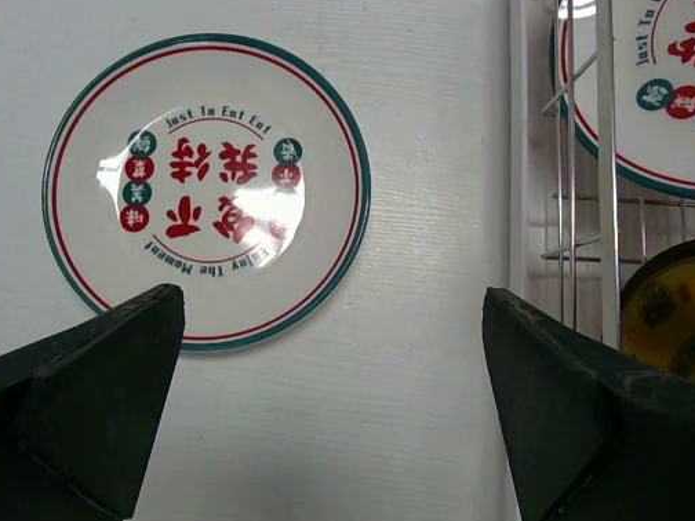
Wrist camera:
Give the 3D distance separating the spot at column 395, row 354 and the spot at column 669, row 472. Answer: 291 millimetres.
Are the camera and the spot at column 669, row 472 more than 30 millimetres apart? Return a boolean. Answer: True
Has the spot at column 76, row 280 got more than 140 millimetres of space between it and the camera? Return a boolean. Answer: True
Tell me how far into the scene the spot at column 24, row 221 sits, measured from the camera. Answer: 351 millimetres.
Give me the range from the camera to the spot at column 492, row 13. Answer: 383 millimetres.
Find out if the spot at column 139, row 94 is farther than 200 millimetres from the camera
Return a boolean. Answer: True
Work out how far the spot at column 527, row 11 is from the camera's viewpoint. Answer: 382 millimetres.
